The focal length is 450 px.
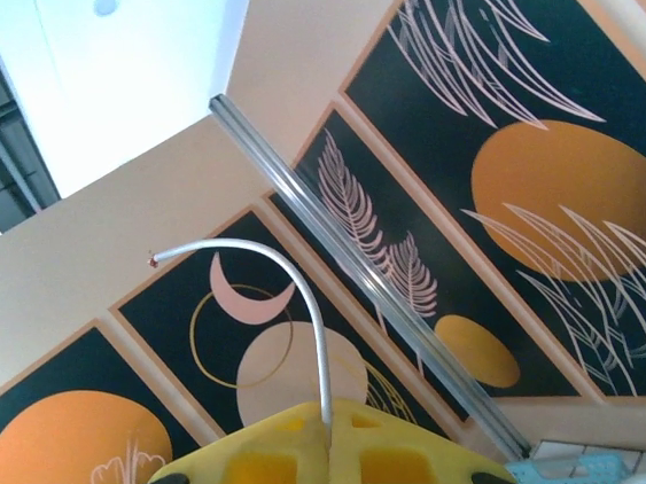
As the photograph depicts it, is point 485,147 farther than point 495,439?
No

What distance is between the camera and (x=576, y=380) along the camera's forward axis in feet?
2.311

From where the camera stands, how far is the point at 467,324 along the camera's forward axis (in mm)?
816

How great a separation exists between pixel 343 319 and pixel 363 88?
17.41 inches

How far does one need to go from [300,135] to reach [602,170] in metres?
0.496

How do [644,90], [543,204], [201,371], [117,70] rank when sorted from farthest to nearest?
[117,70]
[201,371]
[543,204]
[644,90]

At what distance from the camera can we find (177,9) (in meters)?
2.347

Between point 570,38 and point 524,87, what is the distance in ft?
0.218

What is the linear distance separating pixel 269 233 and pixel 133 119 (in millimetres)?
2374

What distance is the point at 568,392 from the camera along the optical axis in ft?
2.412

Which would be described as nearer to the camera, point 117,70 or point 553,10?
point 553,10

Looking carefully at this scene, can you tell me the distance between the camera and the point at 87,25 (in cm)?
201.0

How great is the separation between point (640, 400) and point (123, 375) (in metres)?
0.785

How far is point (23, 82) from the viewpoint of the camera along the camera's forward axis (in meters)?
2.008

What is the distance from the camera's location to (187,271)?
814 millimetres

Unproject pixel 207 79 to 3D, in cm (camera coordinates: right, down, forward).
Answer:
(-78.8, -110.2, 309.9)

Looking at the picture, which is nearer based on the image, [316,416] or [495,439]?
[316,416]

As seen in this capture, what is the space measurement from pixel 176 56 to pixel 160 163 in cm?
210.1

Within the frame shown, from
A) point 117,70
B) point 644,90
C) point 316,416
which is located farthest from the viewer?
point 117,70

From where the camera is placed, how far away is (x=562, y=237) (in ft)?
1.871

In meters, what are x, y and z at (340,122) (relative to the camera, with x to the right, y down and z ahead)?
(0.027, -0.191, 0.731)

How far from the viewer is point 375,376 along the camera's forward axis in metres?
0.881

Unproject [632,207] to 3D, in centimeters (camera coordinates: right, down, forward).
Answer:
(33.1, -3.7, 48.6)
